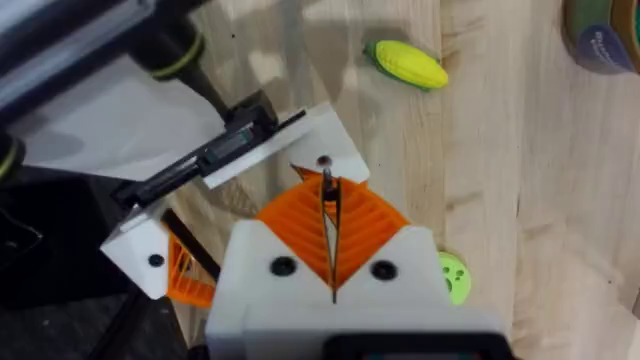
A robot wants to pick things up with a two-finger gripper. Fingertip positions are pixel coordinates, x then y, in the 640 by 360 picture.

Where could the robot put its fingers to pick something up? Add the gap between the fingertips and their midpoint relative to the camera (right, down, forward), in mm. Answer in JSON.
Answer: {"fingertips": [[396, 91], [414, 35]], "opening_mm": 57, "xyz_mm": [82, -114, 375]}

